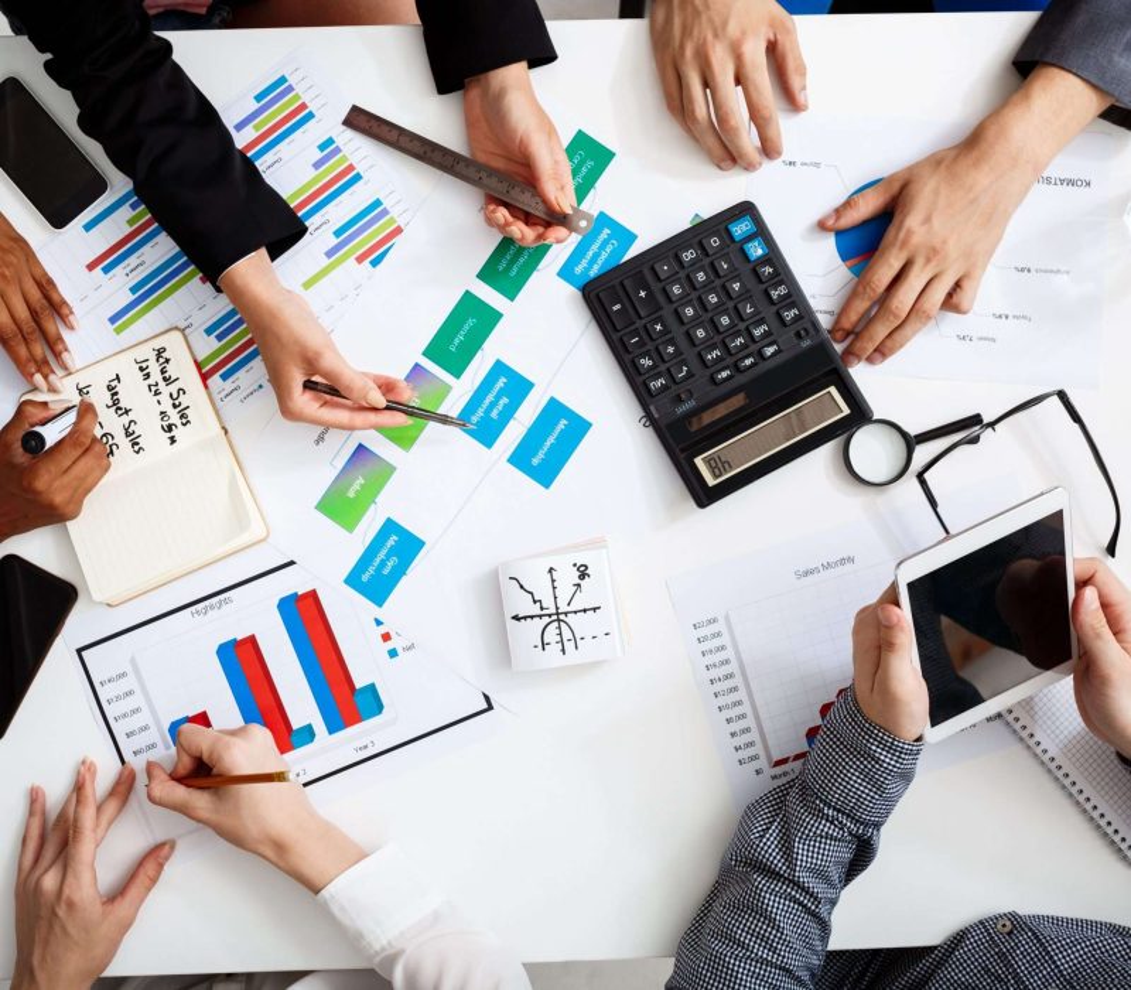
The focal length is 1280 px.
Input: What would the white tablet near <991, 613> measure tip to tip?
Output: 198 millimetres.
Input: Check which is bigger: the colorful bar graph document near <266, 668> or the metal ruler near <461, 169>.
Output: The colorful bar graph document.
Input: How much is the width of the white tablet near <991, 613>?
Output: 137 millimetres.
